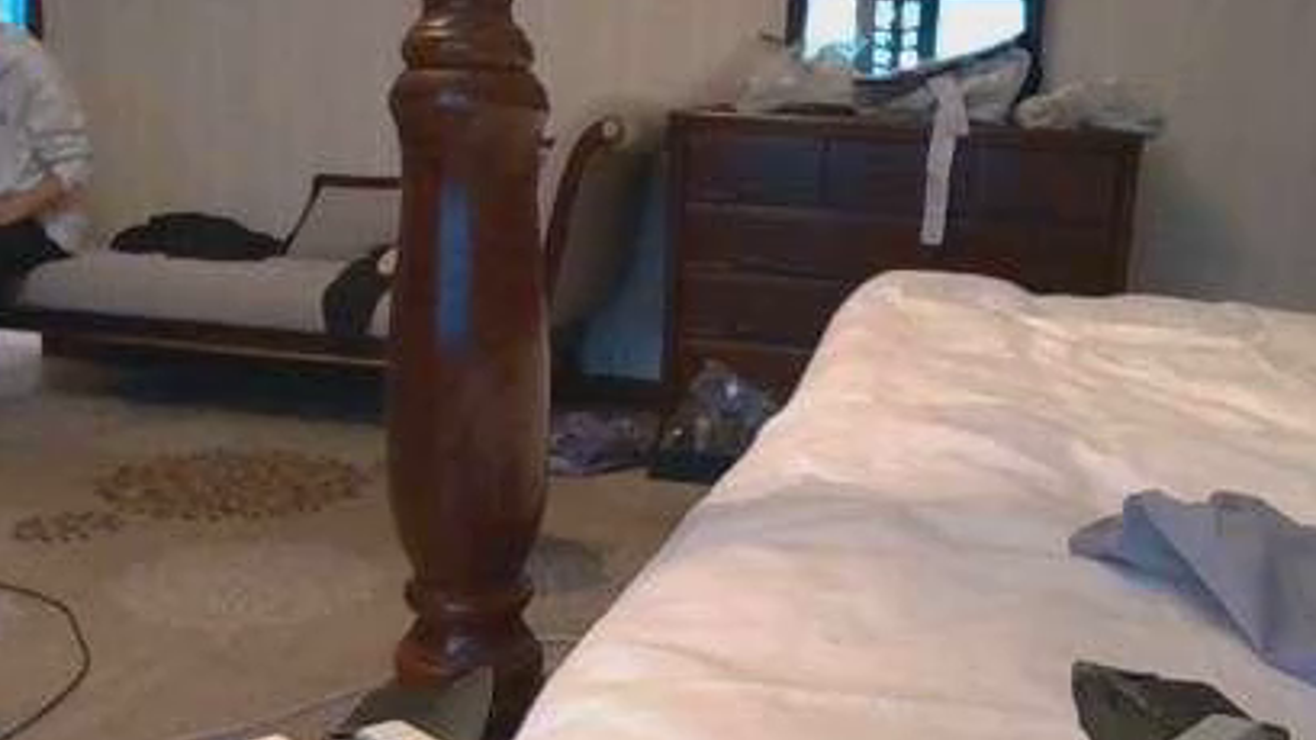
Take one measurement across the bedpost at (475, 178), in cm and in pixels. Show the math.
Actual size: about 7.4 cm
Edge pixels: (403, 178), (535, 178)
Size in pixels = 535 - 403 = 132 px
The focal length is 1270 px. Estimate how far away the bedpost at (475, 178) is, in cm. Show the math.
Depth = focal length * actual size / size in pixels = 1270 * 7.4 / 132 = 71.2 cm
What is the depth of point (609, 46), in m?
3.693
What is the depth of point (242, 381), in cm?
382.8
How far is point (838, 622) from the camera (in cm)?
46.9
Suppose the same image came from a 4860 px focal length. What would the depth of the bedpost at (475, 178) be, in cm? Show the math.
Depth = focal length * actual size / size in pixels = 4860 * 7.4 / 132 = 272.5 cm
